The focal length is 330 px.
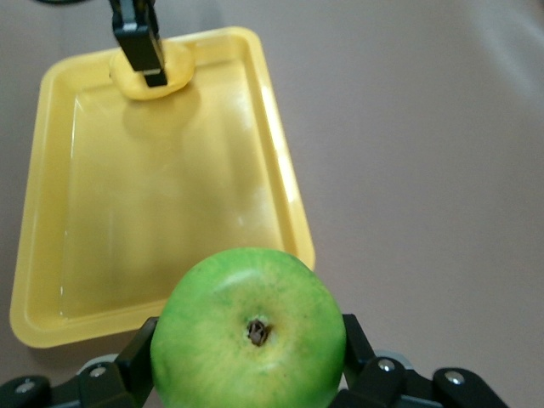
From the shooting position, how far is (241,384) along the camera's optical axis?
0.10 m

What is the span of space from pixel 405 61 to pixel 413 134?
4.35 inches

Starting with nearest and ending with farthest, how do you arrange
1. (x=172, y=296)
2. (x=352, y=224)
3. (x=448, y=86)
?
(x=172, y=296) → (x=352, y=224) → (x=448, y=86)

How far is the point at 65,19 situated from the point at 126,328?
1.543 ft

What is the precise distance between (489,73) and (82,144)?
19.21 inches

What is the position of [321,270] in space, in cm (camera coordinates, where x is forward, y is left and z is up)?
(30.6, -4.4, -6.1)

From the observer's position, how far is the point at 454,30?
42.2cm

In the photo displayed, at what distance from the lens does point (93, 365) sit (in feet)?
0.35

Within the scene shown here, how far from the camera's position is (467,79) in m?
0.39

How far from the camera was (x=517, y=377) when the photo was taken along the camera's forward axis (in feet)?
0.86

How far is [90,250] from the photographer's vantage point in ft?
1.07

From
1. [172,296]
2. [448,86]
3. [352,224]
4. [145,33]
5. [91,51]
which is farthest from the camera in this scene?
[91,51]

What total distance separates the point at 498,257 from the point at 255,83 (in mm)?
305

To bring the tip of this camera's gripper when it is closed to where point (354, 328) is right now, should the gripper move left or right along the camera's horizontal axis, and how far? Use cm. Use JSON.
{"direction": "right", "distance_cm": 4.4}

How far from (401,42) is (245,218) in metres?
0.31

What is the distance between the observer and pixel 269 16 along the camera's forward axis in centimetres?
45.5

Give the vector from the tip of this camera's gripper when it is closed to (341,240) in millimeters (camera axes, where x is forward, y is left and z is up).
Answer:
(153, -76, 25)

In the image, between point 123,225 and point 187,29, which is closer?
point 123,225

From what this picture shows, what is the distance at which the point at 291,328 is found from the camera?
0.11 meters

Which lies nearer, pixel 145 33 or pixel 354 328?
pixel 354 328

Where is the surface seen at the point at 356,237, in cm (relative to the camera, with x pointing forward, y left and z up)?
(31.7, -8.0, -3.1)

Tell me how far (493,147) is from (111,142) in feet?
1.39

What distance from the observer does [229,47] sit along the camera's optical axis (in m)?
0.41

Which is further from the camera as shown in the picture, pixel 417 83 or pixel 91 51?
pixel 91 51

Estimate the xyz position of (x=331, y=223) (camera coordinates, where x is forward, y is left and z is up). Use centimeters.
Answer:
(32.5, -5.6, -1.8)

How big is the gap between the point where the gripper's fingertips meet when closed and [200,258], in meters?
0.16

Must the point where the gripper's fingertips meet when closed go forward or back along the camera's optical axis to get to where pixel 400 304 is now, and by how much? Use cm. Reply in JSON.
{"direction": "forward", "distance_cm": 12.6}
